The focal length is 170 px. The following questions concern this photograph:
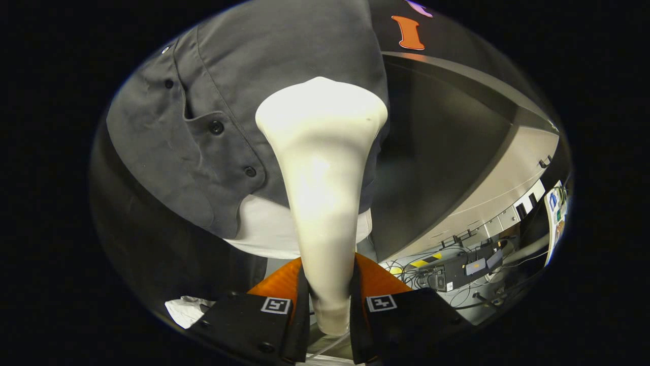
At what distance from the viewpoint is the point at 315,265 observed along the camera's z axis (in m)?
0.091

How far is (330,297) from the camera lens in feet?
0.285

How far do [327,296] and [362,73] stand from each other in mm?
195

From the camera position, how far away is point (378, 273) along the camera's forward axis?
92 millimetres

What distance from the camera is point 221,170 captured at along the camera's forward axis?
177mm

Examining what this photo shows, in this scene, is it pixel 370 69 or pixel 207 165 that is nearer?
pixel 370 69

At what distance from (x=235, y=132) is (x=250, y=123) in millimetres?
20

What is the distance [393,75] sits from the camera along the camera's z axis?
0.123 m

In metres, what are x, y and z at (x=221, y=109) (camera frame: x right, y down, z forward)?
(-0.102, -0.087, 0.115)

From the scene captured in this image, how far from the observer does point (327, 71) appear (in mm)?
103

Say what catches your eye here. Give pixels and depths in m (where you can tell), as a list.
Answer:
- white undergarment (264, 231)
- white garment steamer (322, 168)
- dark grey buttoned shirt (244, 91): 0.107 m
- square black-and-white marker (275, 305): 0.056 m

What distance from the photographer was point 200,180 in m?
0.186

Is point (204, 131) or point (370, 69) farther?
point (204, 131)

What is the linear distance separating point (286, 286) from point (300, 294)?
1.1 cm

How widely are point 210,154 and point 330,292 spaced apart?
196 millimetres

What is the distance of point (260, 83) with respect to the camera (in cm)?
10.4

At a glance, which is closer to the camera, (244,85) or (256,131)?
(244,85)

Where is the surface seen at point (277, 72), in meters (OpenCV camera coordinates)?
(-0.043, -0.111, 0.100)
